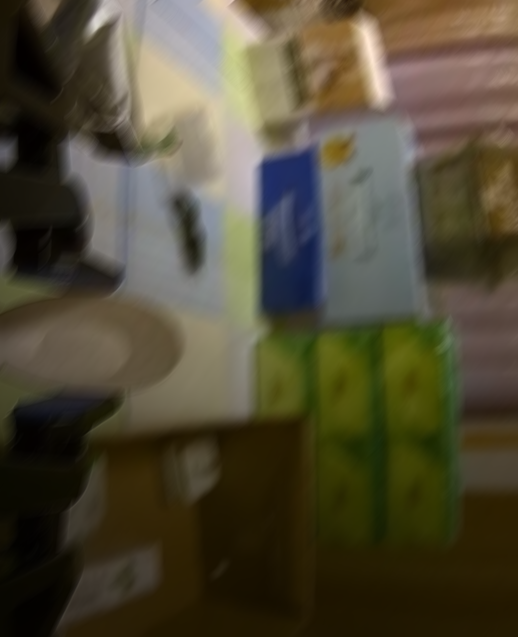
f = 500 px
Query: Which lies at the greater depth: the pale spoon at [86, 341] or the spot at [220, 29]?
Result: spot at [220, 29]
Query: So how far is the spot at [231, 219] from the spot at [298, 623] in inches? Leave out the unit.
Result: 18.8
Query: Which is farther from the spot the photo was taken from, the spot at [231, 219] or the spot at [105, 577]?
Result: spot at [231, 219]
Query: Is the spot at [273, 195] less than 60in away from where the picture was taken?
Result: yes
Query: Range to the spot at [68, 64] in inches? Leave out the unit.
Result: 6.0
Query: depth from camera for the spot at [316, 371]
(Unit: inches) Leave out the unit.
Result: 24.7
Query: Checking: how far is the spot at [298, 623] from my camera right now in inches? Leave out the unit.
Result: 17.1
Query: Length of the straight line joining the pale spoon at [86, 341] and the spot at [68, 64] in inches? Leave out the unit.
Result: 3.8
